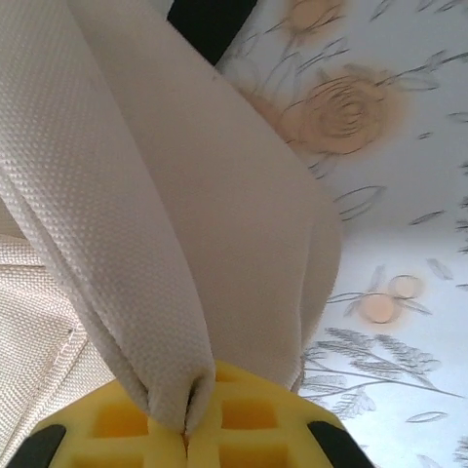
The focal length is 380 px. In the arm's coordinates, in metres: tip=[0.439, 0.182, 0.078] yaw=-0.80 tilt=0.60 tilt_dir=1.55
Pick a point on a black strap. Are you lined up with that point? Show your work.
Black strap: pixel (210, 23)
Where the gripper would land if it went straight down: (215, 352)
Error right in the picture ~ -0.012 m
Error up in the picture ~ 0.113 m
Picture right, in the arm's axes = (cos(yaw), sin(yaw)) = (cos(-0.80), sin(-0.80)) = (0.697, -0.717)
Picture up, in the arm's axes = (-sin(yaw), cos(yaw)) = (0.717, 0.697)
Move = error right * picture right + error up * picture up = -0.012 * (0.697, -0.717) + 0.113 * (0.717, 0.697) = (0.073, 0.087) m
New position = tip + move = (0.439, 0.182) + (0.073, 0.087) = (0.512, 0.269) m
Length of the move = sqrt(0.073**2 + 0.087**2) = 0.114 m
Lined up (within 0.02 m)? 0.114 >= 0.02, so no
